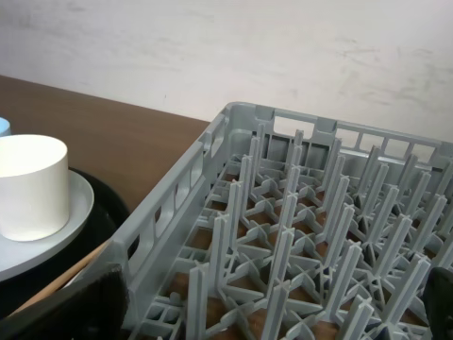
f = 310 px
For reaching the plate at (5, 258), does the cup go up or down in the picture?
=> Down
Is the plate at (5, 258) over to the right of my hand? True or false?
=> False
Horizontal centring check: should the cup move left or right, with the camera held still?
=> Right
